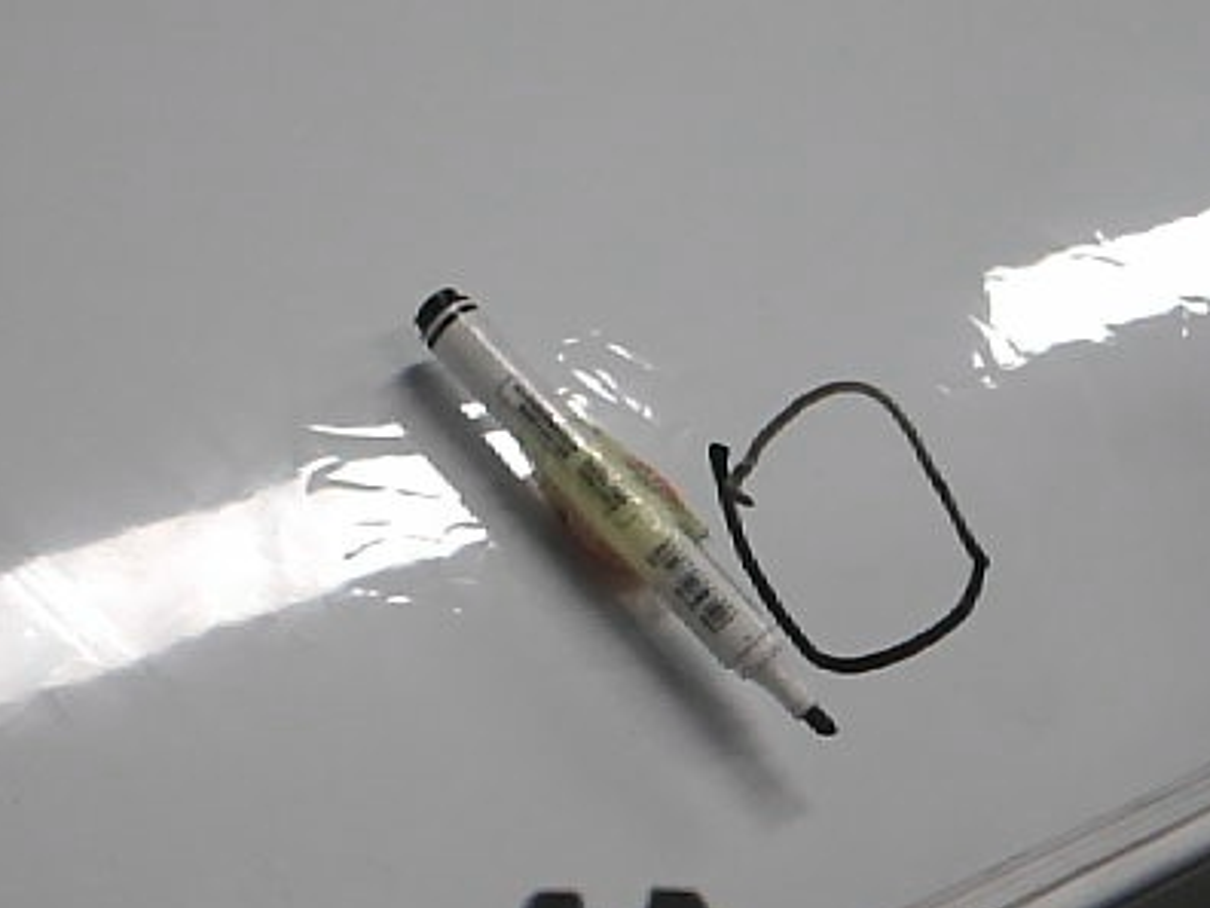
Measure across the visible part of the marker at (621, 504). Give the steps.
True span ~ 12.2 cm
Opposite edges: (422, 309), (806, 686)
Span in the image = sqrt((806 - 422)**2 + (686 - 309)**2) = 538 px
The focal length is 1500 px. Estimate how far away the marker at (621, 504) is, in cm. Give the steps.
Depth = focal length * true span / span in the image = 1500 * 12.2 / 538 = 34.0 cm
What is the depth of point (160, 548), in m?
0.316
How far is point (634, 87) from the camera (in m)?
0.426
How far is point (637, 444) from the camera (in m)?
0.379
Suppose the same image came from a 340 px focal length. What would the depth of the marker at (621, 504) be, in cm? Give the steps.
Depth = focal length * true span / span in the image = 340 * 12.2 / 538 = 7.7 cm
